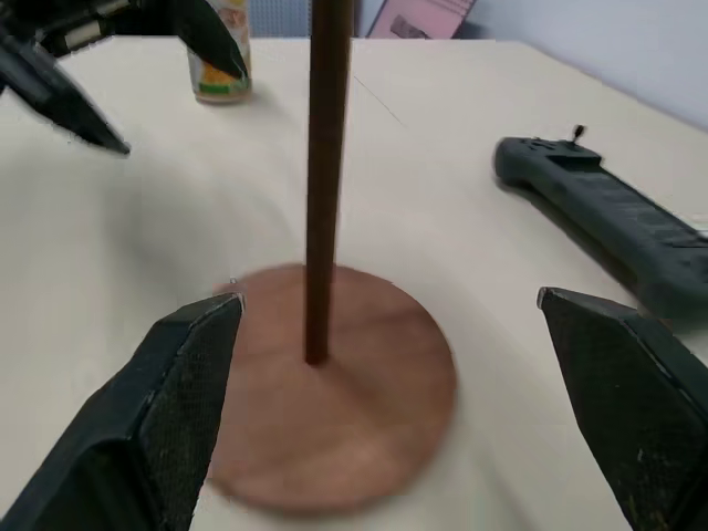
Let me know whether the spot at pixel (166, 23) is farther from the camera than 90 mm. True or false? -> True.
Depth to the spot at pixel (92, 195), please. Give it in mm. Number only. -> 310
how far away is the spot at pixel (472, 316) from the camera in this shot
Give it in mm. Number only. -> 259
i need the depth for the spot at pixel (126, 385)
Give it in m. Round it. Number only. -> 0.06
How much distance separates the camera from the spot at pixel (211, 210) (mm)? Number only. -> 310
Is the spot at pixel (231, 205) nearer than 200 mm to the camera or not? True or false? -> False.
